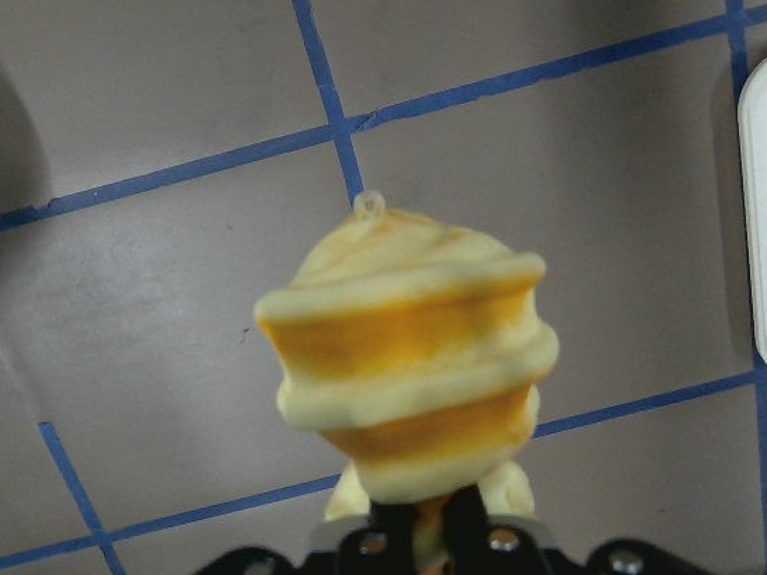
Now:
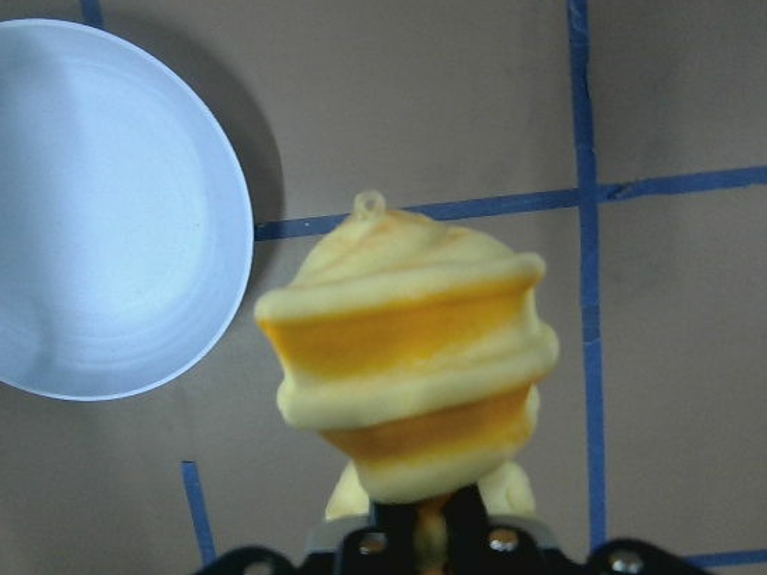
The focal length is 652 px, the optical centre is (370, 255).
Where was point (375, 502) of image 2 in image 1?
on the gripper
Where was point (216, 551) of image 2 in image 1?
[91, 500]
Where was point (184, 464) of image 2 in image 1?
[40, 426]
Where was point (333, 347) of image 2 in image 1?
moved
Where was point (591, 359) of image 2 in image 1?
hidden
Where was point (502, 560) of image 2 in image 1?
on the gripper
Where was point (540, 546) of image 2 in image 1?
on the gripper
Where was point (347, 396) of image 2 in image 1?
moved
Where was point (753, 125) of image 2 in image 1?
[470, 44]
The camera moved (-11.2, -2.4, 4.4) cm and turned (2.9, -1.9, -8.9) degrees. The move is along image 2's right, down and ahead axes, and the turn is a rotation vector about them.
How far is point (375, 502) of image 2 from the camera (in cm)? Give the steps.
Match in image 1: it moves with the camera, so can't triangulate
Depth ≈ 13.6 cm
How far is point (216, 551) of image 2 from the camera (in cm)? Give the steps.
Match in image 1: (91, 500)
Lens distortion: small
With the camera's turn undone = (91, 500) rotated by (-2.9, 1.9, 8.9) degrees = (74, 489)
Shift in x = 74 - 216 = -142 px
Pixels from centre = 74 - 370 = -296 px
Depth = (focal length · move right - pixels from centre · move ahead) / shift = (652 · (-11.2) - (-296) · 4.4) / (-142) = (-7302.4 - (-1302.4)) / (-142) = -6000 / (-142) = 42.3 cm
